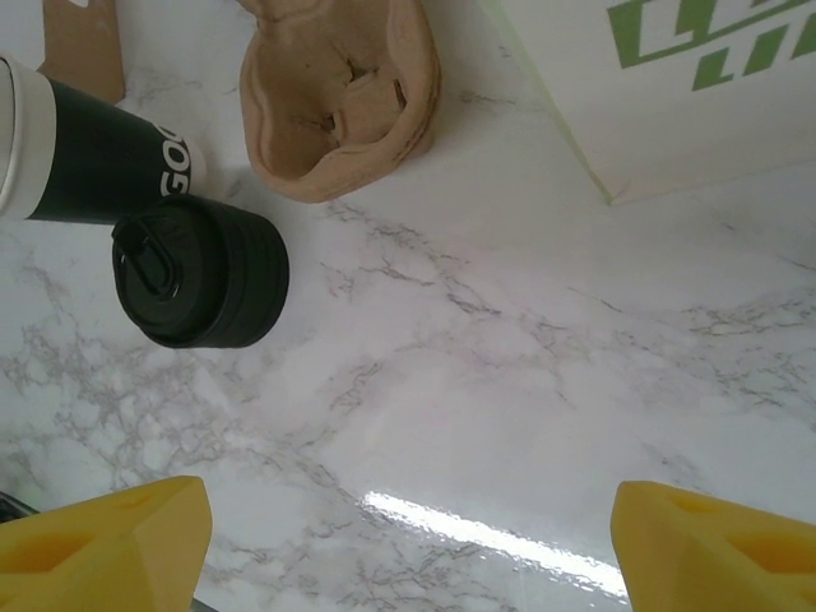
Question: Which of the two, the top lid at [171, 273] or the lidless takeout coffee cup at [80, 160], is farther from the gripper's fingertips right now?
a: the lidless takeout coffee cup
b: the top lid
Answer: a: the lidless takeout coffee cup

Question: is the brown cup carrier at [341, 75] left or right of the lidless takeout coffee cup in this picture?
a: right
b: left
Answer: a: right

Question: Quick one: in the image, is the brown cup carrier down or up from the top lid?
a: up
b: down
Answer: a: up

